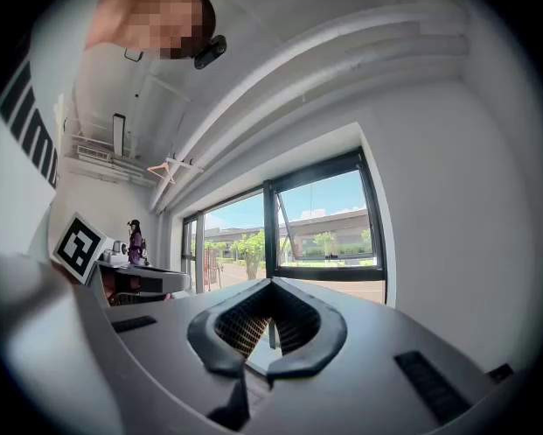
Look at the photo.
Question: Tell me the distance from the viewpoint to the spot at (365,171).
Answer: 30.8 inches

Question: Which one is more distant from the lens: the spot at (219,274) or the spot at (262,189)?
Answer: The spot at (219,274)

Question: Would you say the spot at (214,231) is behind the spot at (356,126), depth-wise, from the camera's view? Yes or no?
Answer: Yes

